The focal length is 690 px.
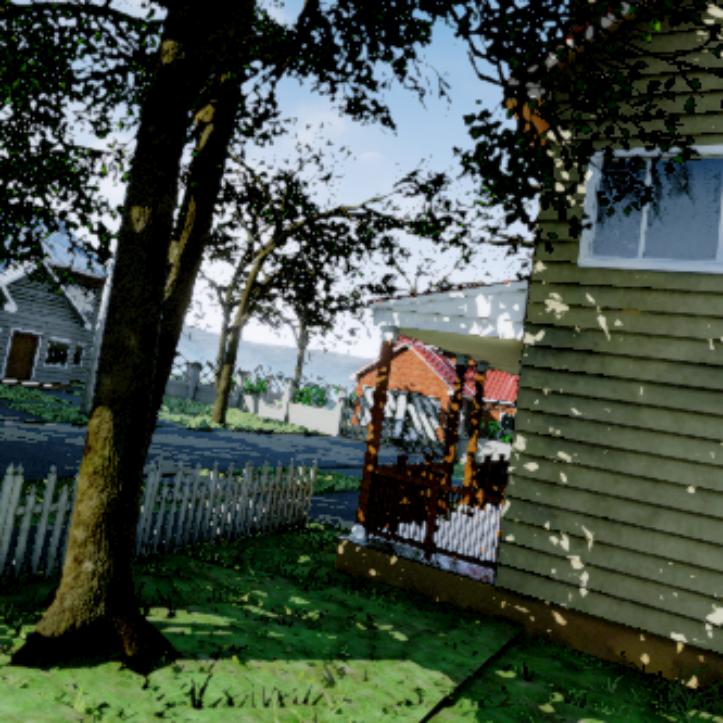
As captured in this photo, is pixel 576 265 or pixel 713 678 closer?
pixel 713 678

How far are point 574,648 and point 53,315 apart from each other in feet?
95.0

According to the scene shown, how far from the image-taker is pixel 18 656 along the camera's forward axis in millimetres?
4898

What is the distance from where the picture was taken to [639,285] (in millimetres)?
8036

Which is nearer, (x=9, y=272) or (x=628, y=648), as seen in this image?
(x=628, y=648)

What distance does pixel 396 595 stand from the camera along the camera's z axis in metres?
8.46

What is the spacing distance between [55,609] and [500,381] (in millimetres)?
42790

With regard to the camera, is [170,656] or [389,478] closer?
[170,656]

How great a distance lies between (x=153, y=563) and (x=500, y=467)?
8.80 metres

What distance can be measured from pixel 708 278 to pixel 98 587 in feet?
21.9

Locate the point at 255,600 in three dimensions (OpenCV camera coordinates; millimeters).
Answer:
(-1147, 2408, 7375)

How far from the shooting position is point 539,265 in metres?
8.51

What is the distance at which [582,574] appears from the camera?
317 inches

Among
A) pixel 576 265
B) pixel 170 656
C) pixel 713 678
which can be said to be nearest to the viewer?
pixel 170 656

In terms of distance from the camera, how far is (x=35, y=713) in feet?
14.2

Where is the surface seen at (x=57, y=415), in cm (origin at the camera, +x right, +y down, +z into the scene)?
(-999, 171, 2190)

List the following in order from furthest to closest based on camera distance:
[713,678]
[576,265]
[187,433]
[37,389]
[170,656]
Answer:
[37,389] > [187,433] > [576,265] > [713,678] > [170,656]

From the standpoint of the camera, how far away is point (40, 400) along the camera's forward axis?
25.3m

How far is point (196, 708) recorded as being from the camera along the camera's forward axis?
4837mm

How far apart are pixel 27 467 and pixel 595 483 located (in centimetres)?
1026

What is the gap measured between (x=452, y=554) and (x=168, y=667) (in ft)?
13.9

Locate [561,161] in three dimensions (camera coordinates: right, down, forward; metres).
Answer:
(2.35, -2.45, 8.51)

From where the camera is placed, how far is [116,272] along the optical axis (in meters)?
5.34
